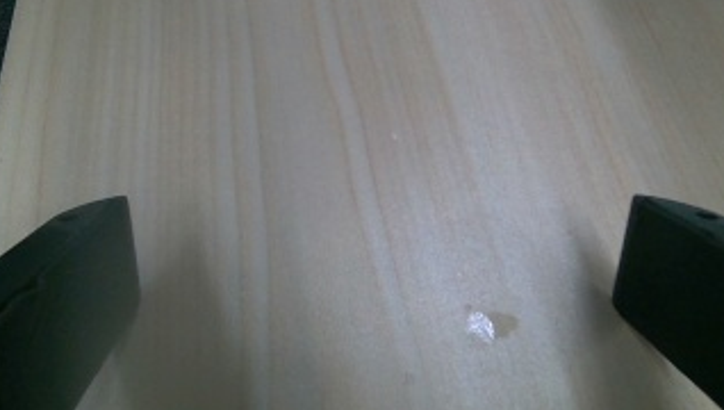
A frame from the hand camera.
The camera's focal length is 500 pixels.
Input: Does the point at <401, 292> sit beyond the 20 centimetres mark from the camera? True or false?
Output: false
Input: Camera-to-point at <581, 21> range? A rough figure will do. Don't use digits.
Output: thirteen centimetres
Input: Could you estimate how far the point at <274, 340> is from the camera? A rough figure will do. Don't use digits.
Output: nine centimetres
Input: I want the one farther from the camera, the point at <549, 71> or the point at <278, 233>.
Output: the point at <549, 71>
Input: What's the depth of the point at <96, 140> in this frame? A rough figure will do. Don't use digits.
Output: eleven centimetres
Input: What's the camera's distance to the point at <527, 115>? A rough figure will do. Don't use digits.
Output: twelve centimetres
